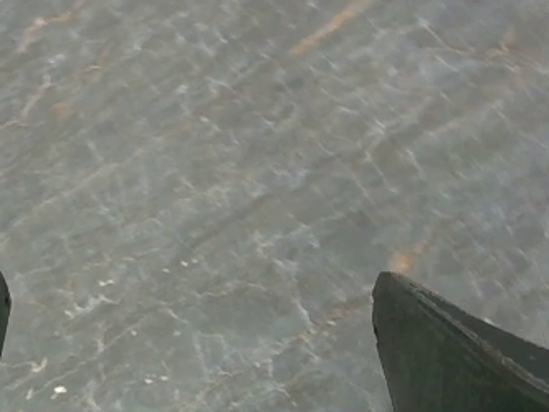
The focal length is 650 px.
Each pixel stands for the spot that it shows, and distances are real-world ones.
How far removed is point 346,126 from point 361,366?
0.495 ft

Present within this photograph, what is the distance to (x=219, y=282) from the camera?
411 millimetres

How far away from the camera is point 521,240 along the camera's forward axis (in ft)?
1.232

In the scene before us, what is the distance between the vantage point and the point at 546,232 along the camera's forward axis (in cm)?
37.4

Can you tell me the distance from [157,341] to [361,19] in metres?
0.255

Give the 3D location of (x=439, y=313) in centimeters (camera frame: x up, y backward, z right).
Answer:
(-1.9, -11.8, 2.9)

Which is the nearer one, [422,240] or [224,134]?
[422,240]

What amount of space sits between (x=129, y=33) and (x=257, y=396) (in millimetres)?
291

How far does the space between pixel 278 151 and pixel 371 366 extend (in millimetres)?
148

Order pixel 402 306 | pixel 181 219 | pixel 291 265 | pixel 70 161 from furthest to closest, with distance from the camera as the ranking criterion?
1. pixel 70 161
2. pixel 181 219
3. pixel 291 265
4. pixel 402 306

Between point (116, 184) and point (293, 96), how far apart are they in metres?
0.139

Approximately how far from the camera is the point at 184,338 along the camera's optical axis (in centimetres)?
40.4

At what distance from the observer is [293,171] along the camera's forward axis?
16.66 inches

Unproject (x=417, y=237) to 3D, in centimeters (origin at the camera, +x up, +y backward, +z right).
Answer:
(-1.8, -39.0, 8.2)

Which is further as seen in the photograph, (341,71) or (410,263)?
(341,71)

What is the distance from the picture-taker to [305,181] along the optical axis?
0.419m

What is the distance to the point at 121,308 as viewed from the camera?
1.381 ft

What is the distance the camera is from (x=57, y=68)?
0.504m

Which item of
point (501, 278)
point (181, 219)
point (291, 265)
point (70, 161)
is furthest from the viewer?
point (70, 161)

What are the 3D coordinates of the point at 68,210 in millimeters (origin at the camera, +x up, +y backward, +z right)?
(-4, -456, -150)

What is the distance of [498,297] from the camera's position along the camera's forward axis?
369mm

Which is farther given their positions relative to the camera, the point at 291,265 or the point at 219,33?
the point at 219,33

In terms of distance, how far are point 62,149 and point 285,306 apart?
0.213m
